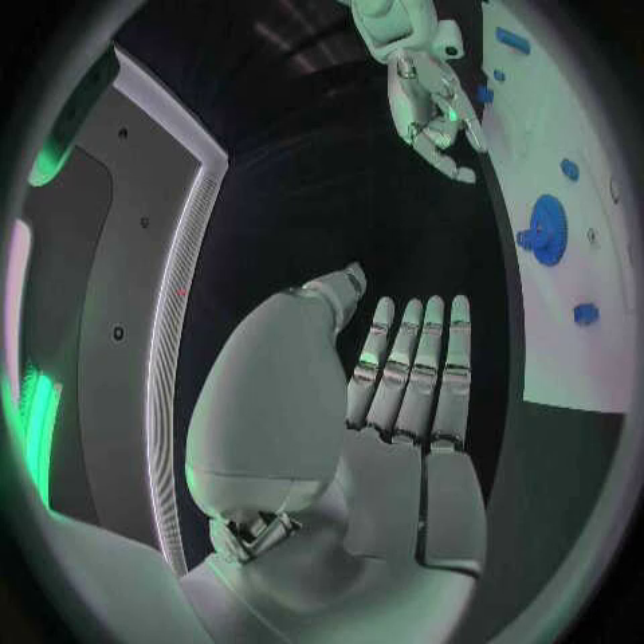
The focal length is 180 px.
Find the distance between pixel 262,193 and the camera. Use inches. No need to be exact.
Maybe 38in.
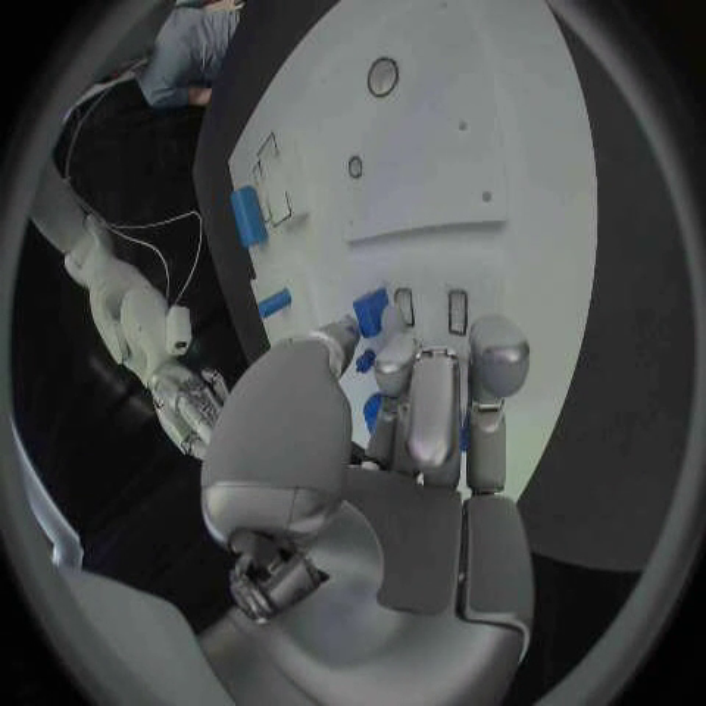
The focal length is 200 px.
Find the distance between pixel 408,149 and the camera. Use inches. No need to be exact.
Maybe 3in.
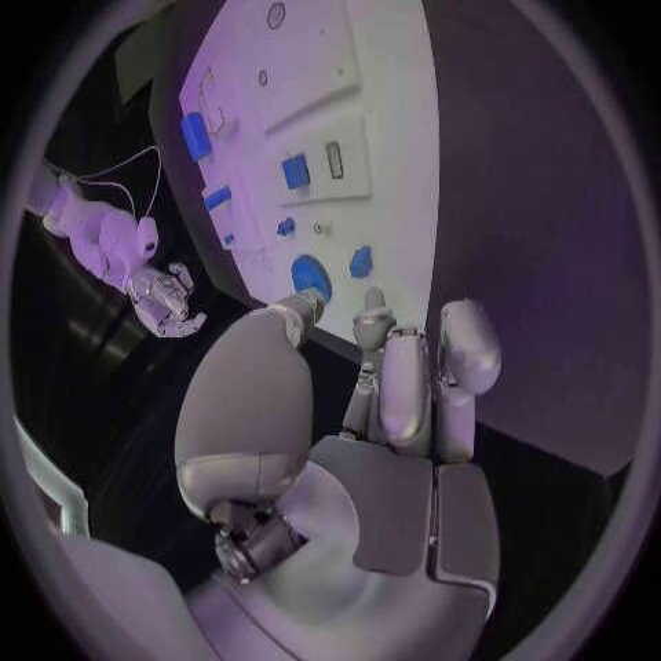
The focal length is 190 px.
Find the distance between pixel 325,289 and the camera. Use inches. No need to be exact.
Maybe 9in.
